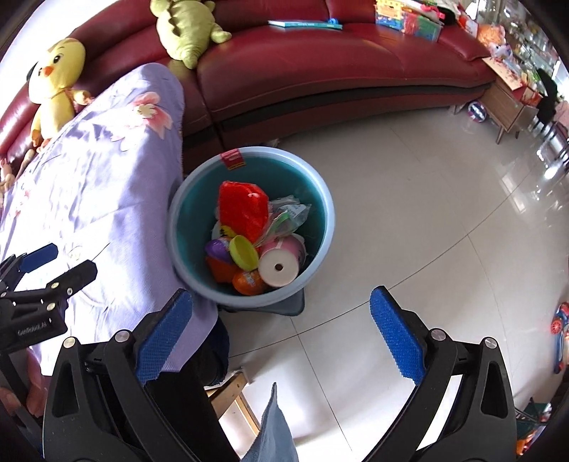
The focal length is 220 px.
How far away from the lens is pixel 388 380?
512mm

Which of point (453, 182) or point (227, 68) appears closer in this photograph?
point (227, 68)

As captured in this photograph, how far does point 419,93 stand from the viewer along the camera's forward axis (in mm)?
694

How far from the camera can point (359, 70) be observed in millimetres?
545

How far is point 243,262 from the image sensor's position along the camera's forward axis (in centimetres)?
29.4

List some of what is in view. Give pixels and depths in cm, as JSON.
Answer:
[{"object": "orange egg", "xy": [248, 280], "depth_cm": 30.2}, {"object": "dark red sofa", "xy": [338, 71], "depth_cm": 53.7}, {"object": "pink paper roll", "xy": [280, 265], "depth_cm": 28.6}, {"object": "purple egg shell", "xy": [217, 248], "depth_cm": 30.3}, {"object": "red plastic bag", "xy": [244, 210], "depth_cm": 31.6}, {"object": "light-blue bin", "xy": [327, 213], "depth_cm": 27.5}]

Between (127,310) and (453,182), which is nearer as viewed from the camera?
(127,310)

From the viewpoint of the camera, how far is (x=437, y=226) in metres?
0.695

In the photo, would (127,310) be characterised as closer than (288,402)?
Yes

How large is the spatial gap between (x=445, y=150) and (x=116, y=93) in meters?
1.377

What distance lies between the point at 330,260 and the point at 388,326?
615 millimetres

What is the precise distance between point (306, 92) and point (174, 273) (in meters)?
0.622

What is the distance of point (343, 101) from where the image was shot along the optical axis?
0.659 m

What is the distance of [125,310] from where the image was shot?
0.176 meters

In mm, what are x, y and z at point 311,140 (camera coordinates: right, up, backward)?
(130, 382, -885)

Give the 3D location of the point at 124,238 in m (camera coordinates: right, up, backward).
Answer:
(-0.181, -0.011, -0.206)

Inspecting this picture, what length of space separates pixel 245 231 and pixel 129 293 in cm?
19.5

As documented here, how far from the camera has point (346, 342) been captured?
22.96 inches
